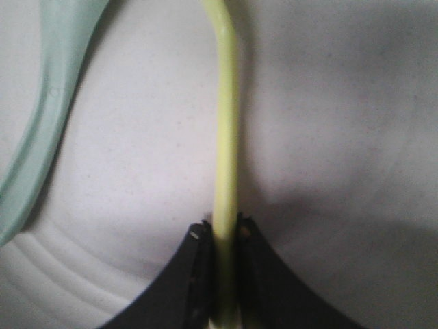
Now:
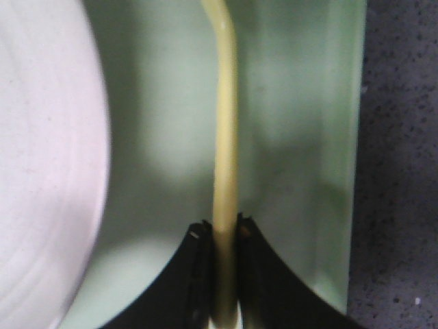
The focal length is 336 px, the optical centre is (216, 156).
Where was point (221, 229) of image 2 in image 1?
moved
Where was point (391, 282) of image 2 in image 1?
out of view
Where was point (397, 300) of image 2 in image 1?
out of view
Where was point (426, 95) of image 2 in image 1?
out of view
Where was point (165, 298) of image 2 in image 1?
on the gripper
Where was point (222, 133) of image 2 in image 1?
moved
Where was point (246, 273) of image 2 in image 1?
on the gripper
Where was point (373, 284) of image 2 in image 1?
out of view
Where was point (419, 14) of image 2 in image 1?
out of view
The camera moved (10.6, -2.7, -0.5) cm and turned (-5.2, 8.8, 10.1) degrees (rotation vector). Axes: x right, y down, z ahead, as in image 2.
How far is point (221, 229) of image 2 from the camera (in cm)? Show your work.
In image 1: it moved, so can't triangulate
Depth by eye ≈ 10.3 cm
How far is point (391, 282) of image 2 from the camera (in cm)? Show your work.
In image 1: out of view, so can't triangulate
Depth by eye ≈ 14.1 cm
